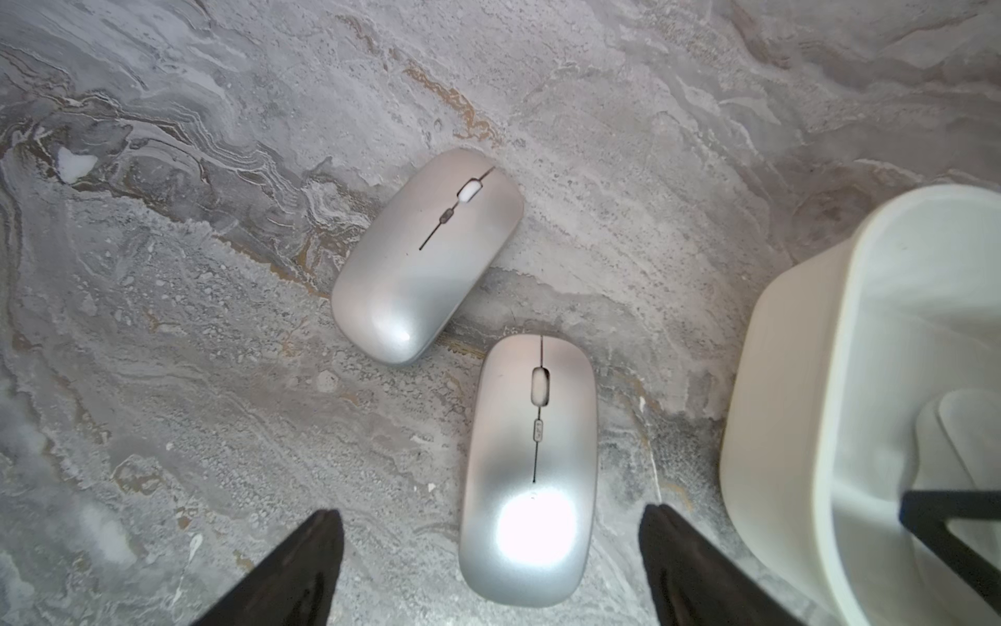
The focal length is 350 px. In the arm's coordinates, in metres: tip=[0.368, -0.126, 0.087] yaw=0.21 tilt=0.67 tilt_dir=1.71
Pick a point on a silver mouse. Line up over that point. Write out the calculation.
Silver mouse: at (530, 465)
Spot straight below the gripper: (485, 475)
Error right in the image ~ 0.019 m
Error up in the image ~ 0.004 m
Image right, in the arm's axes = (cos(yaw), sin(yaw)) = (cos(0.21), sin(0.21)) = (0.978, 0.208)
Image up, in the arm's axes = (-sin(yaw), cos(yaw)) = (-0.208, 0.978)
Move = error right * image right + error up * image up = 0.019 * (0.978, 0.208) + 0.004 * (-0.208, 0.978) = (0.018, 0.008) m
Goal = tip + move = (0.368, -0.126) + (0.018, 0.008) = (0.386, -0.118) m
Distance to move = sqrt(0.018**2 + 0.008**2) = 0.01970 m
Lined up before the move (within 0.02 m)? 0.01970 < 0.02, so yes
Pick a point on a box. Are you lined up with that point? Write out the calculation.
Box: at (785, 432)
Spot straight below the gripper: (485, 475)
Error right in the image ~ 0.102 m
Error up in the image ~ 0.019 m
Image right, in the arm's axes = (cos(yaw), sin(yaw)) = (cos(0.21), sin(0.21)) = (0.978, 0.208)
Image up, in the arm's axes = (-sin(yaw), cos(yaw)) = (-0.208, 0.978)
Move = error right * image right + error up * image up = 0.102 * (0.978, 0.208) + 0.019 * (-0.208, 0.978) = (0.096, 0.040) m
Goal = tip + move = (0.368, -0.126) + (0.096, 0.040) = (0.464, -0.086) m
Distance to move = sqrt(0.096**2 + 0.040**2) = 0.104 m
Lined up (within 0.02 m)? 0.104 >= 0.02, so no
